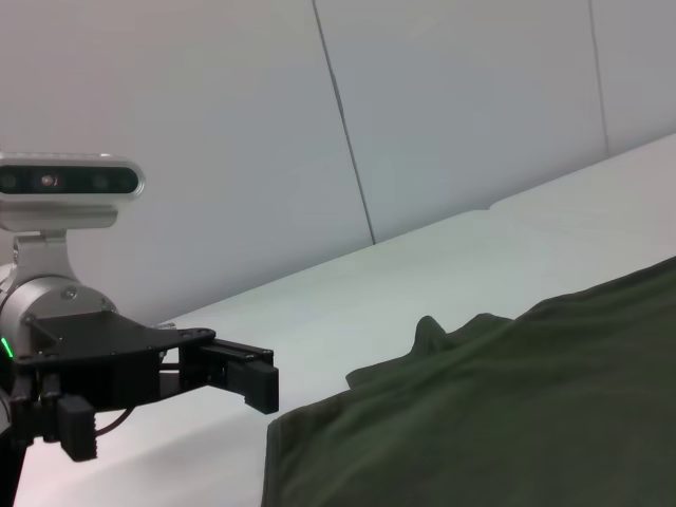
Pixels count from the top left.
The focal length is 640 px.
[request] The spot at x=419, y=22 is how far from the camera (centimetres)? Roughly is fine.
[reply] 83 cm
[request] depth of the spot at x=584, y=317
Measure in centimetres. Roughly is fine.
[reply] 53 cm
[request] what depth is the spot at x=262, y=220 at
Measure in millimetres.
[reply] 836 mm
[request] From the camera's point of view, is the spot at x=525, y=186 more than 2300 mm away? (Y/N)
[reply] N
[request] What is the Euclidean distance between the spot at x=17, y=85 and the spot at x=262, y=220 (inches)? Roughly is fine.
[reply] 12 in
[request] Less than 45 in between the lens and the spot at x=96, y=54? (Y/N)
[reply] Y
